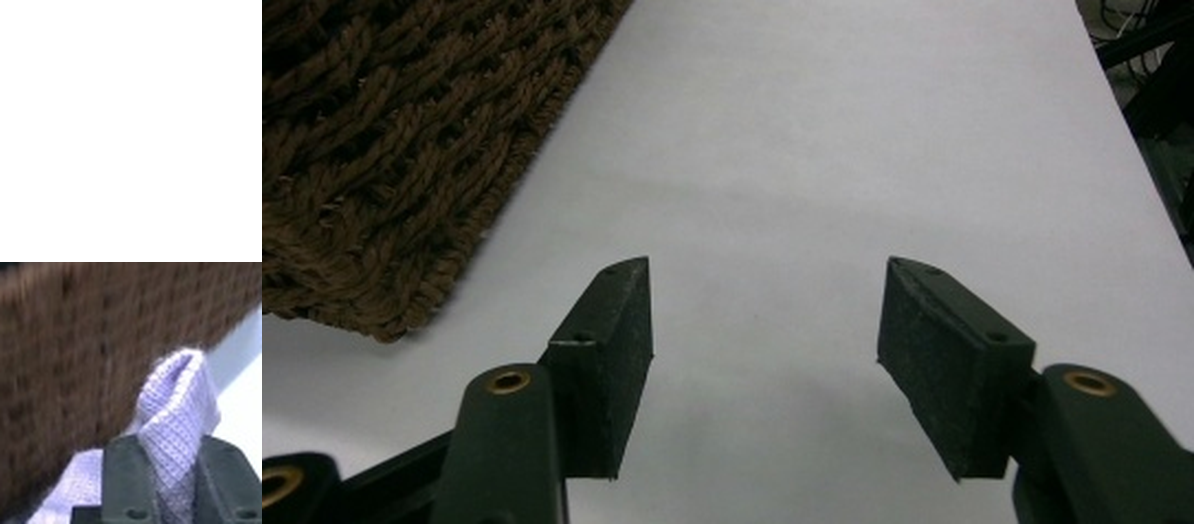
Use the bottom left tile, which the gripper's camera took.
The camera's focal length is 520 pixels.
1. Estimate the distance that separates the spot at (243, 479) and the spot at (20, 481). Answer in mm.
I get 145 mm.
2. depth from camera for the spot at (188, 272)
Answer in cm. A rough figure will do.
25 cm.
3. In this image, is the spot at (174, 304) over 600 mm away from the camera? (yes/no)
no
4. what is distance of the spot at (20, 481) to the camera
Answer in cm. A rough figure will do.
Looks like 22 cm.
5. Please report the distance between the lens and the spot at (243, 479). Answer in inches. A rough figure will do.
Around 4 in.
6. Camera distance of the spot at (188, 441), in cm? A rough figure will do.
The depth is 11 cm.
